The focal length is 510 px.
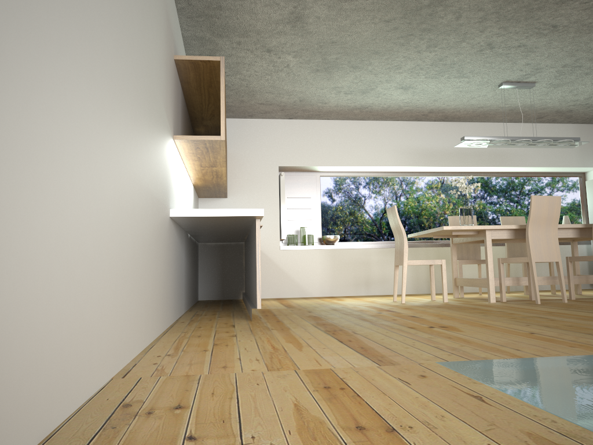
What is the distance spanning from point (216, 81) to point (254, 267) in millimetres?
1623

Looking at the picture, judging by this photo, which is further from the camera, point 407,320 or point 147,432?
point 407,320

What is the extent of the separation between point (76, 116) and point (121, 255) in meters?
0.72

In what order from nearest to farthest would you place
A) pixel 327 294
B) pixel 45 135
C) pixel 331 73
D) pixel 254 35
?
pixel 45 135 < pixel 254 35 < pixel 331 73 < pixel 327 294

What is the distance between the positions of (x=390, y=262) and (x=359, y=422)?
5.99 metres

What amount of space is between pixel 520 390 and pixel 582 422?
31cm

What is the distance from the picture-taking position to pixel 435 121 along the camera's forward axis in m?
7.42

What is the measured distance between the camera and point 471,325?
3163 mm

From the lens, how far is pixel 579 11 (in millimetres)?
4277

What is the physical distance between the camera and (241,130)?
23.1ft

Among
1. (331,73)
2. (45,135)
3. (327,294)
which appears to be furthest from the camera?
(327,294)

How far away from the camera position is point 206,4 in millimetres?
4043

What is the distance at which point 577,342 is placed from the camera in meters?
2.37

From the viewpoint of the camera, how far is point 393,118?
7220 mm

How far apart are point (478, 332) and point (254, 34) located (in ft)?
10.3

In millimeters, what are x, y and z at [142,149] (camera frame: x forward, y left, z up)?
(2451, 737, 276)

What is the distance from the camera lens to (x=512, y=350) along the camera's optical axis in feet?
7.21

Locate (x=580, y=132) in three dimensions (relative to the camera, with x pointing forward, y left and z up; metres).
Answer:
(7.70, -4.26, 1.11)

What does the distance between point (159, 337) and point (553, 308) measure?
3197mm

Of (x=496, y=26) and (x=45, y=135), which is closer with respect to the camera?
(x=45, y=135)

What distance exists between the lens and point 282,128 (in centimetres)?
712

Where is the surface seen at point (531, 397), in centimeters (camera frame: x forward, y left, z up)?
(141, -64, -52)

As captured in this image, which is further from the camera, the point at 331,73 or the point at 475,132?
the point at 475,132
